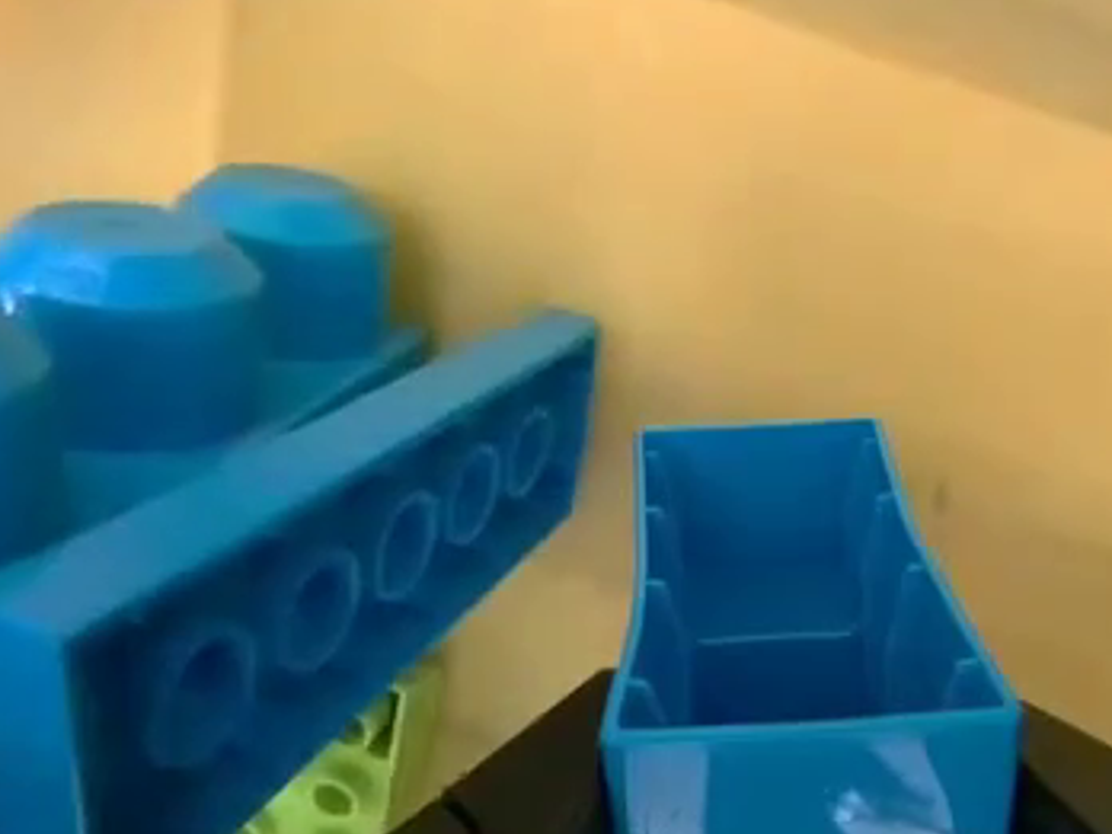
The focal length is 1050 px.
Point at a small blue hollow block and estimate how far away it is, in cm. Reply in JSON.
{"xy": [784, 826], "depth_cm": 8.1}
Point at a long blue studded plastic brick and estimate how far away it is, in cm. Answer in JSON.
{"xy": [180, 643], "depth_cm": 8.2}
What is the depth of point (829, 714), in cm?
12.2
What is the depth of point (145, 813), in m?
0.082
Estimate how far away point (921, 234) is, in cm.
14.2
